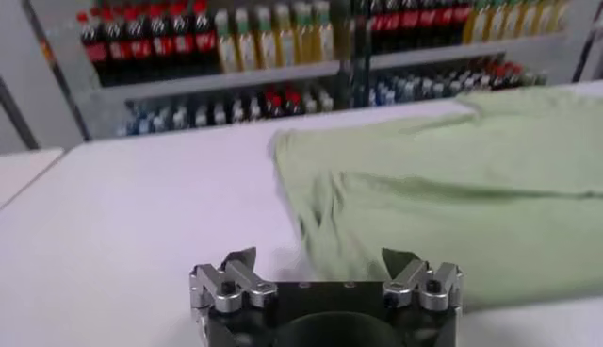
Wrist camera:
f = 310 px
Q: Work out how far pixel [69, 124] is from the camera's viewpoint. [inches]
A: 66.8 inches
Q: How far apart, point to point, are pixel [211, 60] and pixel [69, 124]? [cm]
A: 112.1 centimeters
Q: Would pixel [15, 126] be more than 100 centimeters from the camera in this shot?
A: Yes
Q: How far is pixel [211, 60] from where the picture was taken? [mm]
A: 1122 millimeters
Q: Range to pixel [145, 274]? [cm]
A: 25.4 centimeters
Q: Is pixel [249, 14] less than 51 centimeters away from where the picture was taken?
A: No
